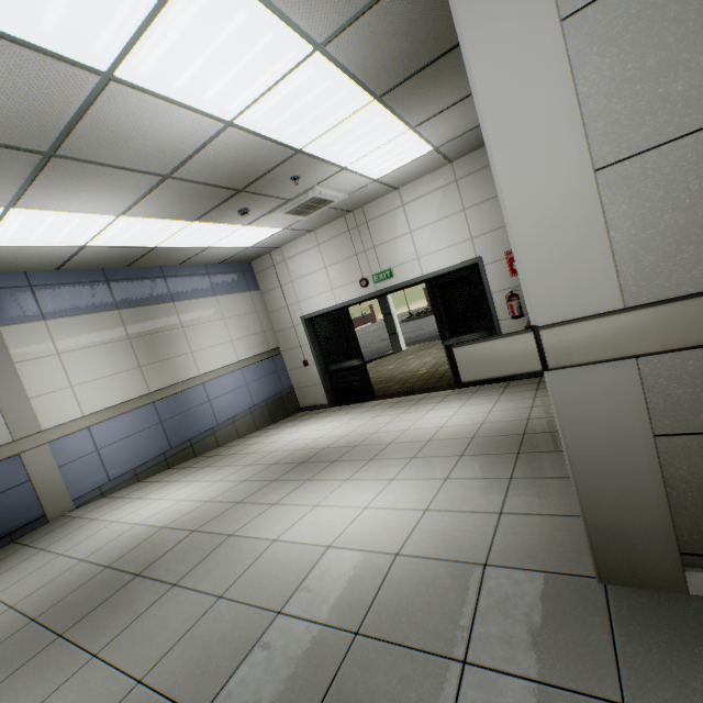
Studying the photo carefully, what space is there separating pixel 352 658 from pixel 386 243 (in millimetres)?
6330

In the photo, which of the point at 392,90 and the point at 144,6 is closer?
the point at 144,6

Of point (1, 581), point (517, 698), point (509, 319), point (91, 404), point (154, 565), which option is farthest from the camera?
point (509, 319)

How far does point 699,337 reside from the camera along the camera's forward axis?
3.72 feet

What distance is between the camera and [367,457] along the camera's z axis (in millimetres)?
3957

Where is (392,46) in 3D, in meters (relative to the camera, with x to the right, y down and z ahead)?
(0.32, -2.38, 2.75)

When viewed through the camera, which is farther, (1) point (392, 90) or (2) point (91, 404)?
(2) point (91, 404)

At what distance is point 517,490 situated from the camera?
2.43 metres

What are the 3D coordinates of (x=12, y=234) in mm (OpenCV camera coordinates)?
(-3640, -1256, 3775)

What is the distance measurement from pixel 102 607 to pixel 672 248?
12.1ft

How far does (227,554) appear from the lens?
2582 millimetres

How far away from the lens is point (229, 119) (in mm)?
3002

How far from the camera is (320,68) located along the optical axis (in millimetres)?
2742

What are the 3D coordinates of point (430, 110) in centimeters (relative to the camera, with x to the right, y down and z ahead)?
(88, -269, 392)

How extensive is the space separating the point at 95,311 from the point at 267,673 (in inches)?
227

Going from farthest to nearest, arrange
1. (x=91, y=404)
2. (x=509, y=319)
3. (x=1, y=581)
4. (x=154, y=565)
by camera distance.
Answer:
(x=509, y=319)
(x=91, y=404)
(x=1, y=581)
(x=154, y=565)

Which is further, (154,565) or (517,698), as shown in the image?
(154,565)

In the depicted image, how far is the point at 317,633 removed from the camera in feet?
5.54

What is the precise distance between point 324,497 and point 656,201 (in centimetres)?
295

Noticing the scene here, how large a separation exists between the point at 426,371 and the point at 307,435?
4.11 metres

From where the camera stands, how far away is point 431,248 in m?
6.42

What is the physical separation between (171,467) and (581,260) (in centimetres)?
654

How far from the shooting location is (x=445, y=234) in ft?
20.5
